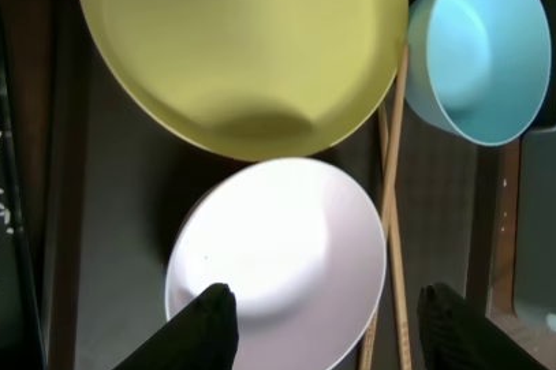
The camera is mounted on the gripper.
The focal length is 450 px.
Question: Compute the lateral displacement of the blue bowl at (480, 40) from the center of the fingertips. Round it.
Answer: Right 12 centimeters

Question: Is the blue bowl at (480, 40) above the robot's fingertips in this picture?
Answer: Yes

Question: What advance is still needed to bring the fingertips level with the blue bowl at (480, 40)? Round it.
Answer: ~26 centimeters

